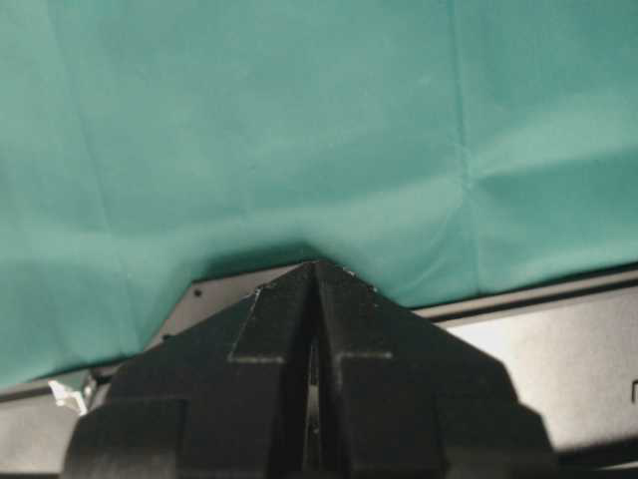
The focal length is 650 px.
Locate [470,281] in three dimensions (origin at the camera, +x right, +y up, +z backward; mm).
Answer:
(108, -23, -455)

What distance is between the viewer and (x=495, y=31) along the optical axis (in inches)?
15.43

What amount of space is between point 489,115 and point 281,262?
6.52 inches

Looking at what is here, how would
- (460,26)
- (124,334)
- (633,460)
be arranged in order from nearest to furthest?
(460,26), (124,334), (633,460)

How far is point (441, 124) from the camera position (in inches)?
16.17

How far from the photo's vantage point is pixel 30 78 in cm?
38.3

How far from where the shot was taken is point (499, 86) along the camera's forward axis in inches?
15.92

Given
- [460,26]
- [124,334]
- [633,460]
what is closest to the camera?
[460,26]

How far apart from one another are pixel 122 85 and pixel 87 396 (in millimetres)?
210

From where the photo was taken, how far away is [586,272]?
0.461 metres

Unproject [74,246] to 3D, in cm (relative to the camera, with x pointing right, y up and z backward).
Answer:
(-15.8, 0.2, -42.3)

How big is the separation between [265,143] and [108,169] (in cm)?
10.0

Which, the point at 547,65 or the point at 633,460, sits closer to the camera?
the point at 547,65

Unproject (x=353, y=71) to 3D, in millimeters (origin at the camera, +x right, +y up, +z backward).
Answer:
(23, 108, -395)

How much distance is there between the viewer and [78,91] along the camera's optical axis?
0.388 meters

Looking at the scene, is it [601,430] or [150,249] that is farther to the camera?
[601,430]

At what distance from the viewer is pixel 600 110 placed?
41.5cm

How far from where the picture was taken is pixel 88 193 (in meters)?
0.411

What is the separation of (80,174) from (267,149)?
0.388 ft

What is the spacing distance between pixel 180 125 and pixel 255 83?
0.053 meters

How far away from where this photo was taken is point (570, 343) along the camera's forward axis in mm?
482

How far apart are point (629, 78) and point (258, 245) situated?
10.23 inches

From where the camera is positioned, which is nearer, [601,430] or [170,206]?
[170,206]
